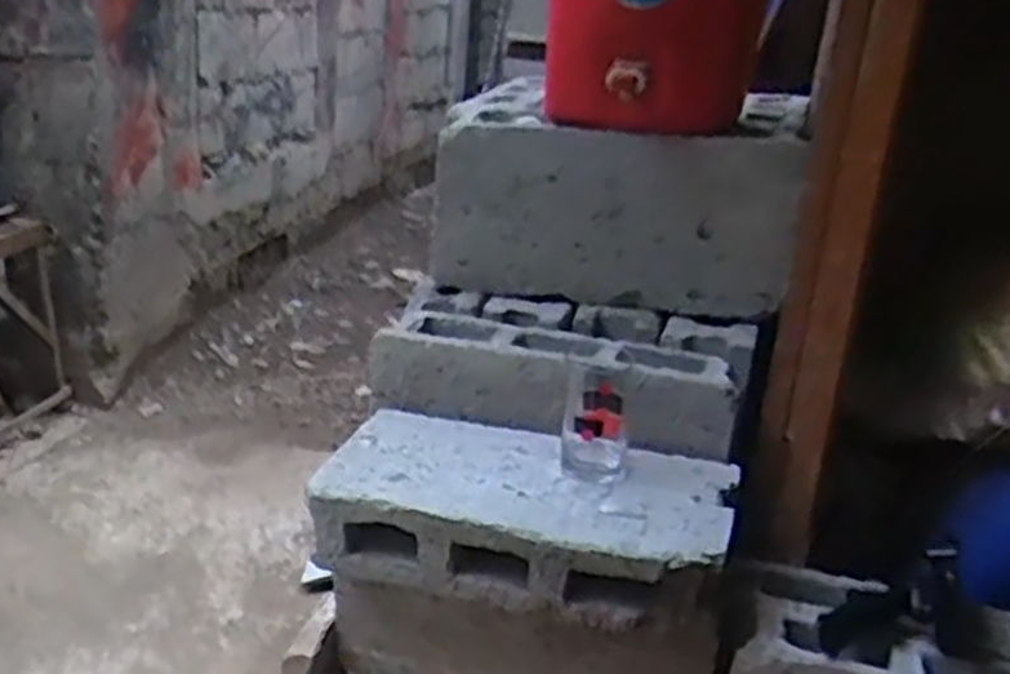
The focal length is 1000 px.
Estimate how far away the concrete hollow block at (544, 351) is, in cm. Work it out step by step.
Endpoints: (372, 338), (747, 395)
Actual size ≈ 42.7 cm
Size in the image = √((747 - 372)² + (395 - 338)²) = 379 px
Distance = focal length · actual size / size in the image = 1000 · 42.7 / 379 = 112.7 cm
